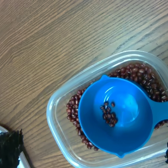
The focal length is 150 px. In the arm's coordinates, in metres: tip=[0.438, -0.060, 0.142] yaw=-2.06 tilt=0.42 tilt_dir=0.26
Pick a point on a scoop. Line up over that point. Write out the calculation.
Scoop: at (115, 116)
Spot straight below the gripper: (122, 98)
Gap right in the picture ≈ -0.010 m
Gap up in the picture ≈ -0.027 m
Picture right, in the arm's axes = (cos(yaw), sin(yaw)) = (cos(-2.06), sin(-2.06)) = (-0.470, -0.883)
Picture up, in the arm's axes = (-sin(yaw), cos(yaw)) = (0.883, -0.470)
Move = gap right × picture right + gap up × picture up = -0.010 × (-0.470, -0.883) + (-0.027) × (0.883, -0.470) = (-0.019, 0.022) m
Goal = tip + move = (0.438, -0.060) + (-0.019, 0.022) = (0.419, -0.038) m
Length of the move = √((-0.019)² + 0.022²) = 0.029 m
Lined up to begin with (within 0.02 m)? 0.029 ≥ 0.02, so no
